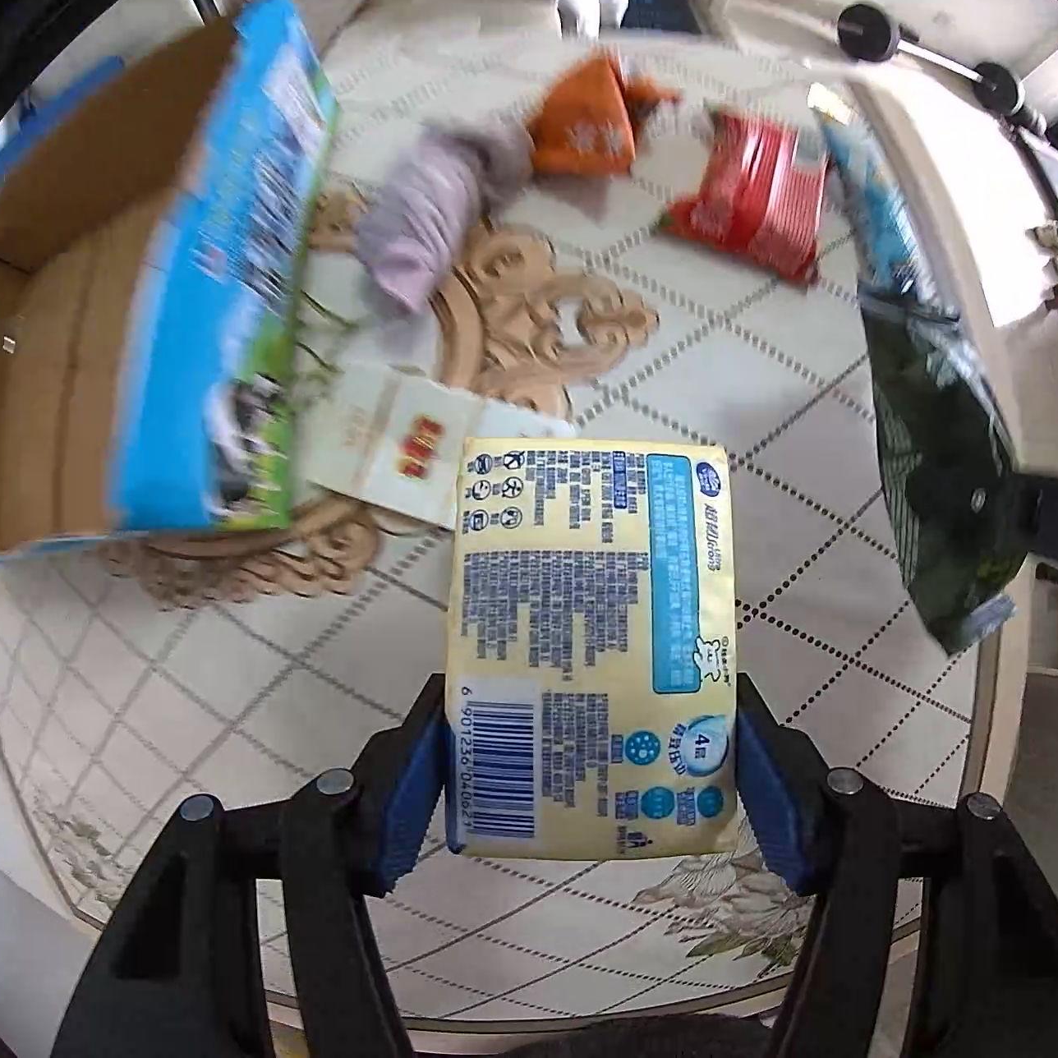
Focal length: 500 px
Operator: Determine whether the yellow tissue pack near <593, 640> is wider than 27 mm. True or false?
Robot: true
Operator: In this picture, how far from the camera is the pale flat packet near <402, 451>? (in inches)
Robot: 8.1 in
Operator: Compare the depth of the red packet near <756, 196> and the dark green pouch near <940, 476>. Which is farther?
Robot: the red packet
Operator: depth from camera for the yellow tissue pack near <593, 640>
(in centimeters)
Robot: 9.9 cm
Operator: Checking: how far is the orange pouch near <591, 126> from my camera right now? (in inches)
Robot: 6.7 in
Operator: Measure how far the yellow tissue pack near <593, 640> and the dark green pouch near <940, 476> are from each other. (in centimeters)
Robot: 13.7 cm
